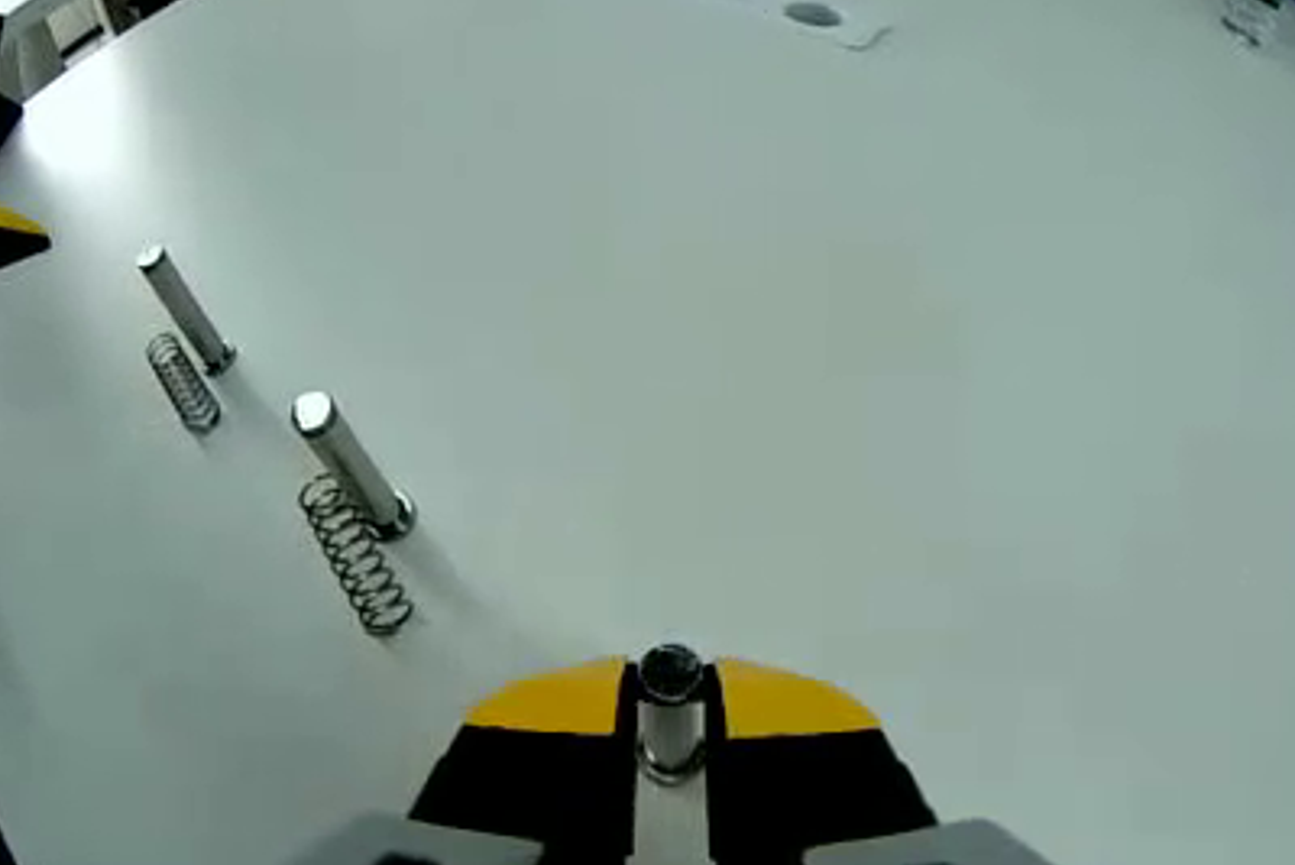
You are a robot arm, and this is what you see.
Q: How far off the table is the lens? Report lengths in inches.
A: 6.9 in
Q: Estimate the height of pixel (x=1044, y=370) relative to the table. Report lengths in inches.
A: 0.0 in
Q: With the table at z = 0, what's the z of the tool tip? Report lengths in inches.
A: 1.6 in
